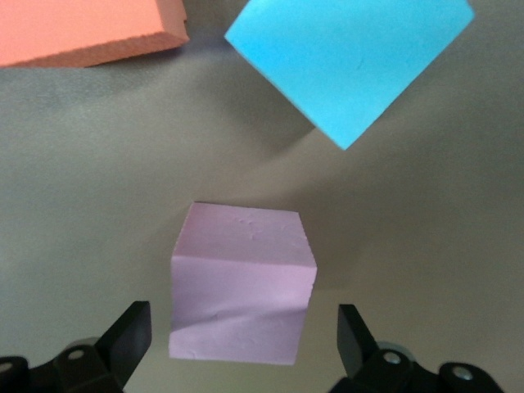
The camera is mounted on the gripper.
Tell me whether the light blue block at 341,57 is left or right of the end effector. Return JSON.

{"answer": "right"}

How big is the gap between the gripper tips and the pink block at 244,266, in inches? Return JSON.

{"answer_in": 1.7}

